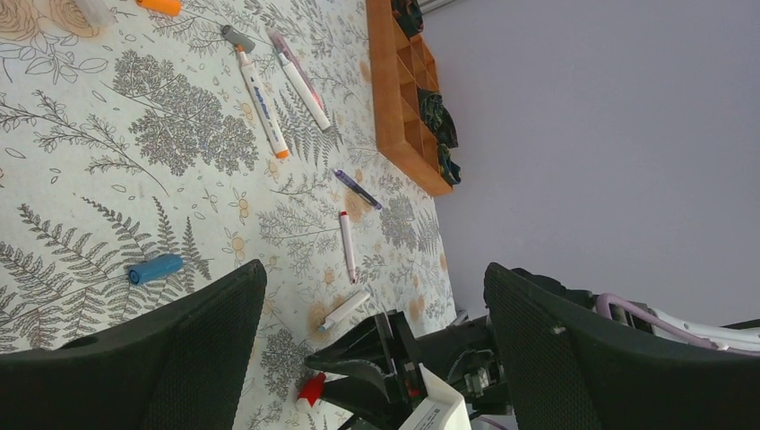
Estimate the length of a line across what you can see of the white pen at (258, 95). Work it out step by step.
Actual span ≈ 11.2 cm
Opposite edges: (238, 45), (284, 157)
Apparent span = √((284 − 238)² + (157 − 45)²) = 121 px
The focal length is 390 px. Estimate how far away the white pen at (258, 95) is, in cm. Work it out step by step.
Distance from the camera = focal length × actual span ÷ apparent span = 390 × 11.2 ÷ 121 = 36.1 cm
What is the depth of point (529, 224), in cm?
84.7
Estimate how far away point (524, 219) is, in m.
0.85
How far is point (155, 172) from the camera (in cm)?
26.5
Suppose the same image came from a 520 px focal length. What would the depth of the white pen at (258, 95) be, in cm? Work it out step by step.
Distance from the camera = focal length × actual span ÷ apparent span = 520 × 11.2 ÷ 121 = 48.1 cm
